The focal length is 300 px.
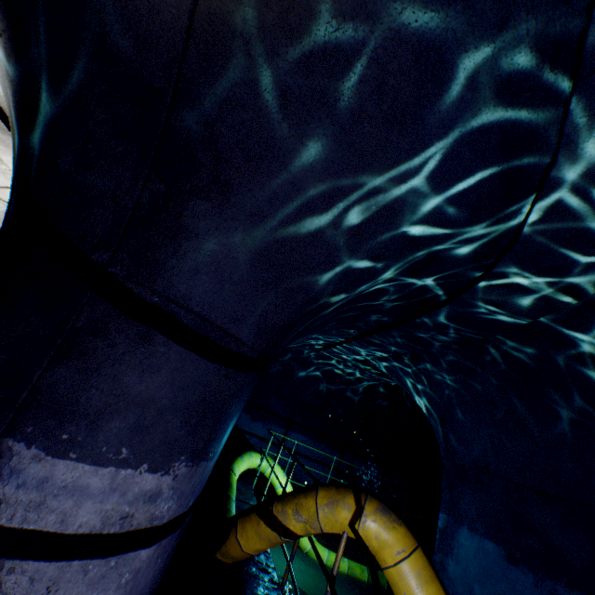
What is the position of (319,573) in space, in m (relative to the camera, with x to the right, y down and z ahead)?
(0.49, 6.16, 6.65)

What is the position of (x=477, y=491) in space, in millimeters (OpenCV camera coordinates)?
(3158, 3403, 5223)

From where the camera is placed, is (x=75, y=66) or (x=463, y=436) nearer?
(x=75, y=66)

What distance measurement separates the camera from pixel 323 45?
1.43m

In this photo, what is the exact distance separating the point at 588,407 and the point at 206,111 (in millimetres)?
4956

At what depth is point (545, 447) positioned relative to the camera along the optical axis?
13.8 ft

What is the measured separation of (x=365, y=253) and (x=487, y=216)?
95 centimetres

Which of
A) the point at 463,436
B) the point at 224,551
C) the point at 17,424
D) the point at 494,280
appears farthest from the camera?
the point at 463,436

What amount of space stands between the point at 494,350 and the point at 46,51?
5448mm

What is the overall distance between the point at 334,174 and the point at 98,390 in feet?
6.07

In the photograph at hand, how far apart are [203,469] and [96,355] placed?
1288mm

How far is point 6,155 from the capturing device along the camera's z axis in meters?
4.70

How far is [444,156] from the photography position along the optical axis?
186 cm

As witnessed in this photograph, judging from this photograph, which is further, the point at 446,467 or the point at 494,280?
the point at 446,467

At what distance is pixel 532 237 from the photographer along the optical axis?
227 centimetres

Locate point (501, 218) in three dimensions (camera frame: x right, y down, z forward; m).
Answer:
(1.58, -0.61, 2.30)

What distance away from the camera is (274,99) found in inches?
61.3

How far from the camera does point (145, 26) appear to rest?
57.4 inches

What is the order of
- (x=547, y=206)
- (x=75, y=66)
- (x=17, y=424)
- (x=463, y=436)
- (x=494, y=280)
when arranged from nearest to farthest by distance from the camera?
(x=17, y=424) < (x=75, y=66) < (x=547, y=206) < (x=494, y=280) < (x=463, y=436)

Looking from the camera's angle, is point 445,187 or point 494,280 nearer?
point 445,187

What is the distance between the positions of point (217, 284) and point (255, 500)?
20.2ft

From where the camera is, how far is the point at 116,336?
66.4 inches

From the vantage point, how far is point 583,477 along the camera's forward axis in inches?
148
